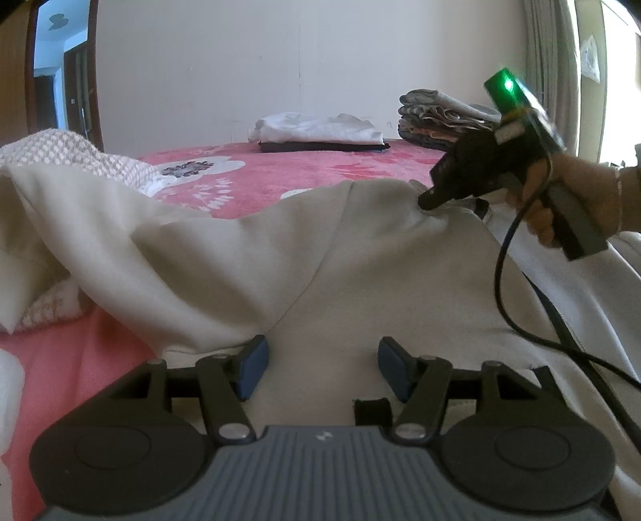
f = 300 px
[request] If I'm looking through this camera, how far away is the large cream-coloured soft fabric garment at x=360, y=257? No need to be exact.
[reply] It's about 8 inches away.
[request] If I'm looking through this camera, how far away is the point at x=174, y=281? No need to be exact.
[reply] It's about 6 inches away.
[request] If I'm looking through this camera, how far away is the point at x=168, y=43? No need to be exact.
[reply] It's about 42 inches away.
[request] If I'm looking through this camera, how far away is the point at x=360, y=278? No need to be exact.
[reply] It's about 7 inches away.
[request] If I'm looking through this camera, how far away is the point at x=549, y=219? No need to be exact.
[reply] It's about 7 inches away.
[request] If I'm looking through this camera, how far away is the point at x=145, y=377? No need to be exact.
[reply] It's about 3 inches away.
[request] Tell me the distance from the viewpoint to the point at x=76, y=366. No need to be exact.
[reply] That's 5 inches.
